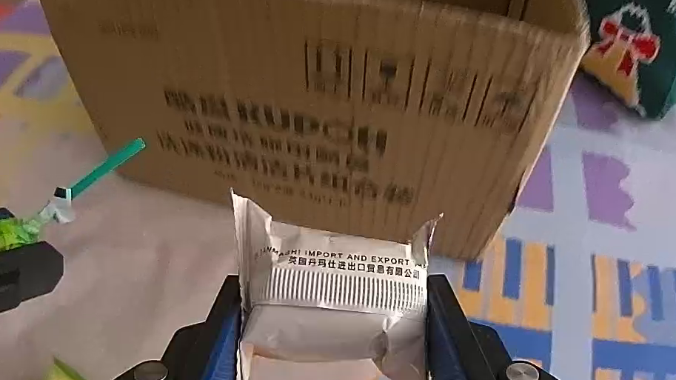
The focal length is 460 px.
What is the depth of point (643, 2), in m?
0.26
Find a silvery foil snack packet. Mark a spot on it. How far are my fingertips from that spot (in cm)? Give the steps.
Where the fingertips would meet: at (339, 289), depth ≈ 12.9 cm
Silvery foil snack packet: at (322, 296), depth ≈ 10.0 cm
Ahead = object depth - fingertip depth = 10.0 - 12.9 = -2.9 cm
Right of the fingertips ≈ -0.4 cm
Down from the fingertips ≈ -0.6 cm
Total distance = √(ahead² + right² + down²) = √((-2.9)² + (-0.4)² + (-0.6)²) = 3.0 cm
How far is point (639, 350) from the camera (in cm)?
19.8
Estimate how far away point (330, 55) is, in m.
0.15
